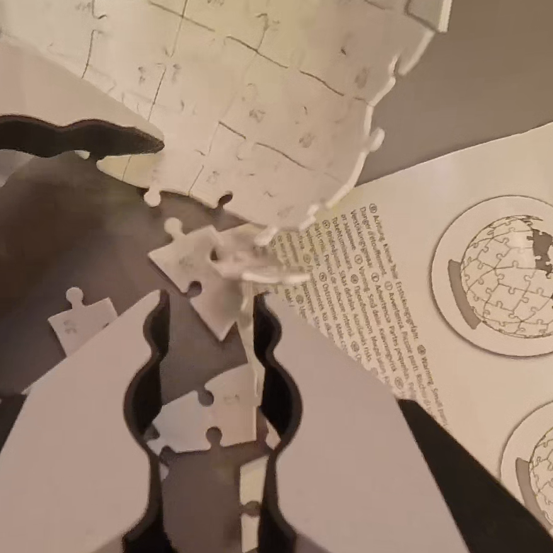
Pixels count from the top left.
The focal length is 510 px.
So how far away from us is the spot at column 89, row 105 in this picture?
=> Roughly 14.9 cm from the viewpoint.
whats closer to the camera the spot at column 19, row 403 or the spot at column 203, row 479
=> The spot at column 19, row 403 is closer.
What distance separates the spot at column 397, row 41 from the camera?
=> It's roughly 13.7 cm from the lens.
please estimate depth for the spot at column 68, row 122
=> The spot at column 68, row 122 sits about 14.2 cm away.
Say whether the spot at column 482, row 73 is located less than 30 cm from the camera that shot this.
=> Yes
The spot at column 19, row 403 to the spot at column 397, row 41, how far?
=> roughly 12.0 cm
